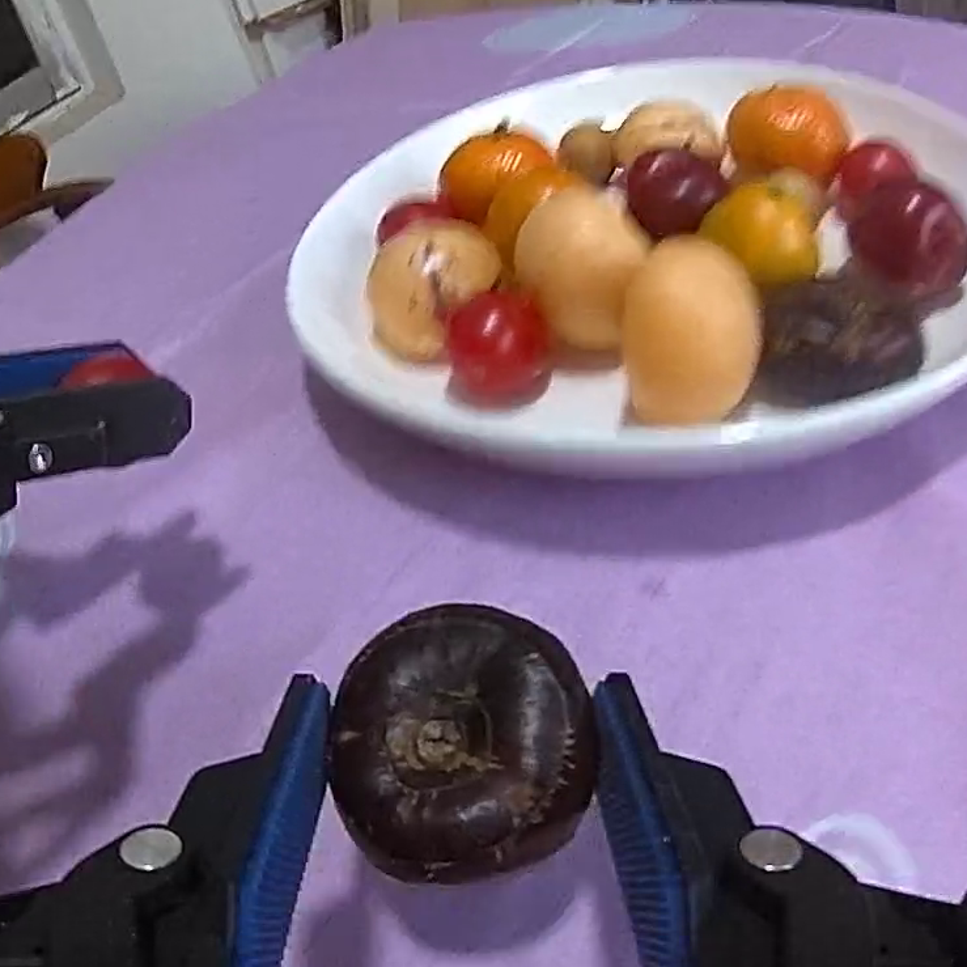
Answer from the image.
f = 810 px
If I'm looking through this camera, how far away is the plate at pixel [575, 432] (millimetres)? 172 millimetres
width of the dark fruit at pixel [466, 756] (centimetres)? 3.8 centimetres
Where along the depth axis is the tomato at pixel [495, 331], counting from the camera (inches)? 8.5 inches
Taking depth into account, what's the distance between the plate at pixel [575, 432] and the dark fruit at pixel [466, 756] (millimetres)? 85 millimetres
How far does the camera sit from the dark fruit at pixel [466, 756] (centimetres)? 10.8 centimetres
